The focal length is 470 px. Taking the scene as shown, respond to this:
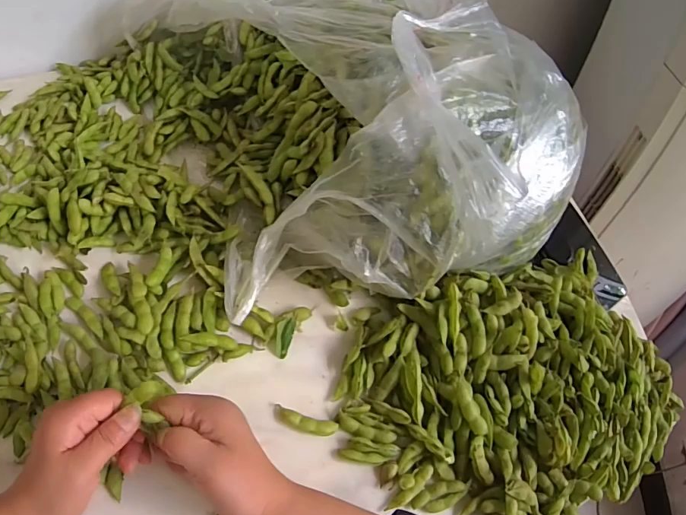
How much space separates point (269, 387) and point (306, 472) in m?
0.079

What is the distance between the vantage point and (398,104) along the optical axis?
339 millimetres

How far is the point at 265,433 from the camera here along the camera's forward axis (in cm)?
34.7

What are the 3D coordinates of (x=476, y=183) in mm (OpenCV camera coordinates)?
(95, -47, 314)

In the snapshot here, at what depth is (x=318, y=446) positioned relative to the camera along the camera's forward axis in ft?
1.165

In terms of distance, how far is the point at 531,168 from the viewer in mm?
370

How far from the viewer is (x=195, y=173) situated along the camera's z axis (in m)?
0.471

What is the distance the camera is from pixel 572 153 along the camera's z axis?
1.298 ft

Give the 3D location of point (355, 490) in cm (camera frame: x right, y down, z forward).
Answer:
(2.2, 18.6, 34.6)

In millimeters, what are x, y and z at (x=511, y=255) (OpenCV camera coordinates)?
(168, 1, 438)

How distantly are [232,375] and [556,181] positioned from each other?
0.324m

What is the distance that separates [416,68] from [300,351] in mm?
249

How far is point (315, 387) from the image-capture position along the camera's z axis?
0.384 metres

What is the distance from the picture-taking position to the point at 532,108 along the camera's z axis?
1.234ft

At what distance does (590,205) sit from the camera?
75.6cm
